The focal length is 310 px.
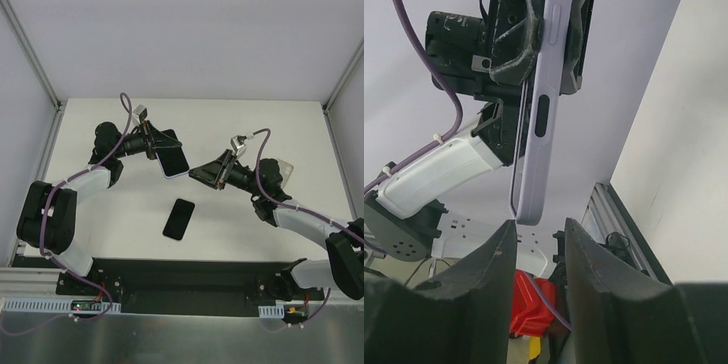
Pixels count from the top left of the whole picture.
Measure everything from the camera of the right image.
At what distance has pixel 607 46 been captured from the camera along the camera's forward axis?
684 mm

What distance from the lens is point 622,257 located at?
557mm

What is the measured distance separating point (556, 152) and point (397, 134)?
38.6 centimetres

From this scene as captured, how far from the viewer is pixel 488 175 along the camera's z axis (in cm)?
80.0

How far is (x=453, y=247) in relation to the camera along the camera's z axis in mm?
450

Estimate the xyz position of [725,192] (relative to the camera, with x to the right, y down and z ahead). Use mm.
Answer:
(215, 12, 367)

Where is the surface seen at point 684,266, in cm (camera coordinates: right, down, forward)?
(18.6, 11.4, 41.0)

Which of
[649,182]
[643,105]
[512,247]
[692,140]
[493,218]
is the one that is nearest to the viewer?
[512,247]

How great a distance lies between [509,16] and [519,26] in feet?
0.127

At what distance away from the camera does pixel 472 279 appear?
0.253 ft

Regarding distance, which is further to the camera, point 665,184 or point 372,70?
point 372,70

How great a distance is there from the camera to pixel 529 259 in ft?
1.605

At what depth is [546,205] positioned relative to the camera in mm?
851

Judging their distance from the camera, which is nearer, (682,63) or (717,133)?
(717,133)

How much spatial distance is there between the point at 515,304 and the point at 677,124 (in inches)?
25.36

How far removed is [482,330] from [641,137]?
608mm

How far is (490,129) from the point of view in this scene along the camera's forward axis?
1.094 ft

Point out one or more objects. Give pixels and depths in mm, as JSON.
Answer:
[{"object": "lilac case", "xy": [544, 114], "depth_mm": 147}]
